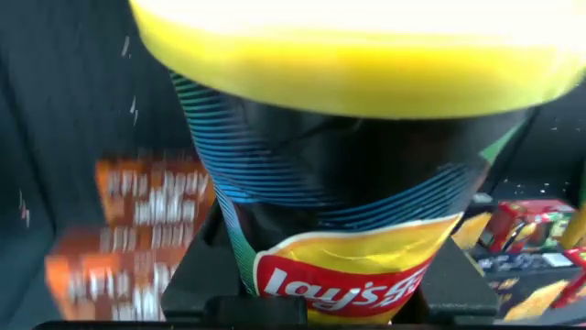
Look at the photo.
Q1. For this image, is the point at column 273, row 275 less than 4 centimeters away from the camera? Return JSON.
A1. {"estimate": false}

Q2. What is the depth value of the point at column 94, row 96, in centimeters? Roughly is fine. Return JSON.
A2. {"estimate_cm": 38}

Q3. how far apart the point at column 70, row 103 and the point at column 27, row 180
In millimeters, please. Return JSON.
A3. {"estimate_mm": 134}

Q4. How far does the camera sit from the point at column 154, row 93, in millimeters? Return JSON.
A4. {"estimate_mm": 397}

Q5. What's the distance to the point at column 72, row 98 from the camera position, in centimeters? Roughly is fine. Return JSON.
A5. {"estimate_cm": 38}

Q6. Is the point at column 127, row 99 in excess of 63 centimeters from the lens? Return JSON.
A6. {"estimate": false}

